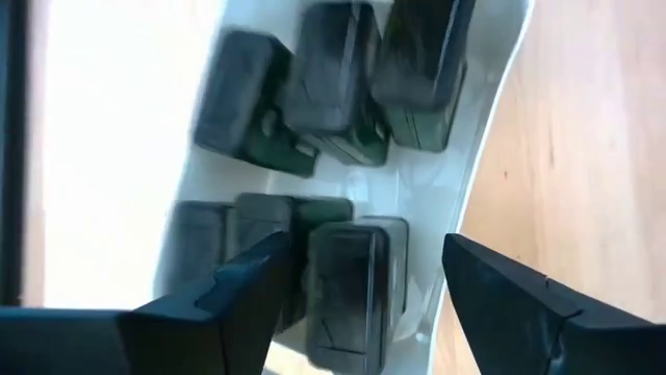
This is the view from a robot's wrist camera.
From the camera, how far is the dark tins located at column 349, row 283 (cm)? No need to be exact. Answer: Roughly 13 centimeters.
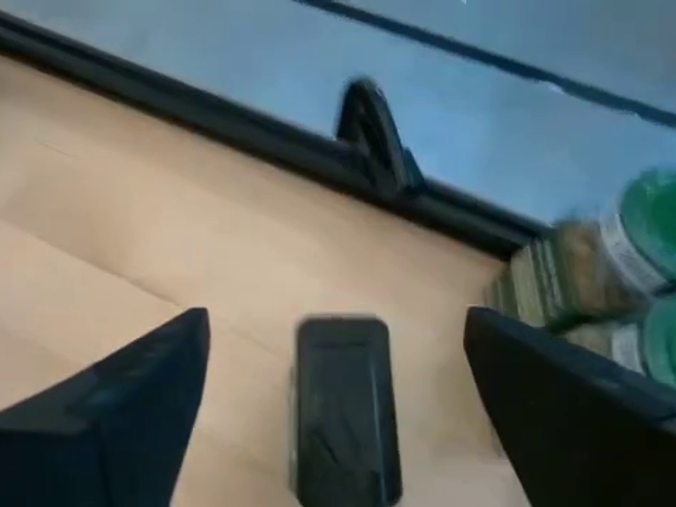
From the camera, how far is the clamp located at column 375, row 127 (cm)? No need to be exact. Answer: Roughly 26 centimeters.
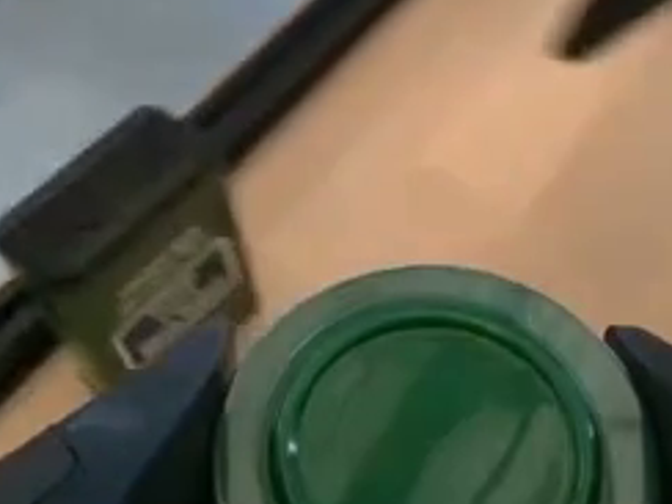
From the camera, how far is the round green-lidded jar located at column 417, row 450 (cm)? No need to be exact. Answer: Roughly 9 centimeters.
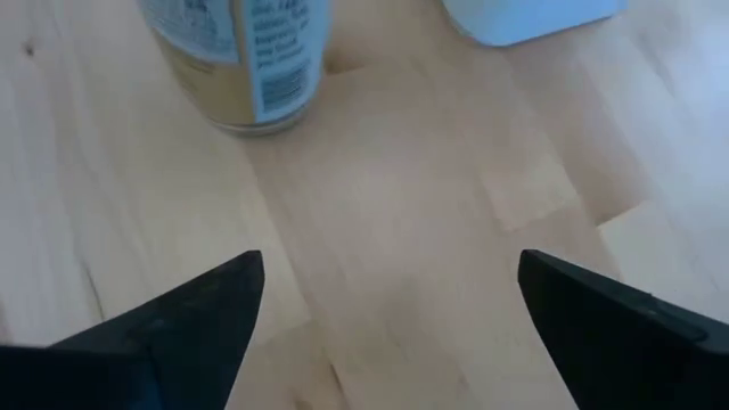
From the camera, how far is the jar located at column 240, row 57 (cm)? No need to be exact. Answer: Roughly 11 centimeters.
